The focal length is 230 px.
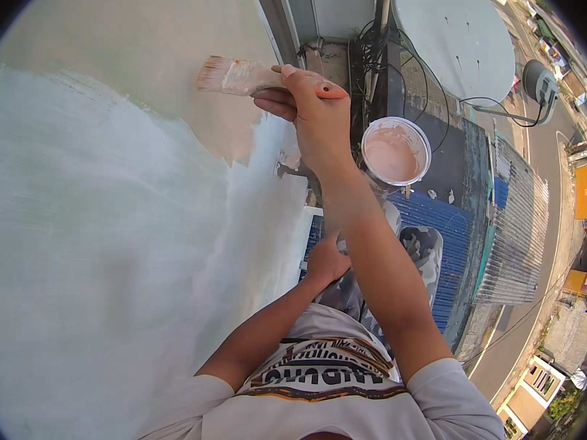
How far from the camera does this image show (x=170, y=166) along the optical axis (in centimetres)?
25.4

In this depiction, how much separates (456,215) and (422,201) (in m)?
0.58

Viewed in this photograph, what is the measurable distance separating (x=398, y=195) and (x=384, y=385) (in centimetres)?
246.8

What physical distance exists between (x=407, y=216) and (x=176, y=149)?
7.988 ft

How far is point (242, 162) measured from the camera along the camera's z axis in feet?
1.59

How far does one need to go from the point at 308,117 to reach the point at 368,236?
0.473ft

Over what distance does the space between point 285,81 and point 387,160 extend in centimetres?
49.2

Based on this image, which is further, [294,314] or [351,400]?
[294,314]

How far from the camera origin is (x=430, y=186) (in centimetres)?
235.4

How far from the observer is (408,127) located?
1.711 feet

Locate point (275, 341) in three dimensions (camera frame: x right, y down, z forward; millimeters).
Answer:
(-34, 231, 386)

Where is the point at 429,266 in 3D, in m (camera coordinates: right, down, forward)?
(0.355, 0.114, 0.502)

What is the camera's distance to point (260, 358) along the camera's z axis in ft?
1.18

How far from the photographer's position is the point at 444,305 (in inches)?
86.72

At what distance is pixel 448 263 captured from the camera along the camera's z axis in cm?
218.0

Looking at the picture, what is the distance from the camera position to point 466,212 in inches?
88.15

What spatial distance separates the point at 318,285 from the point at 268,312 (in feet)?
0.38

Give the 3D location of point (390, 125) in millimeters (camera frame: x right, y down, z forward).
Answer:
(268, -264, 545)

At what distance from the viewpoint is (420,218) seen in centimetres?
228.5
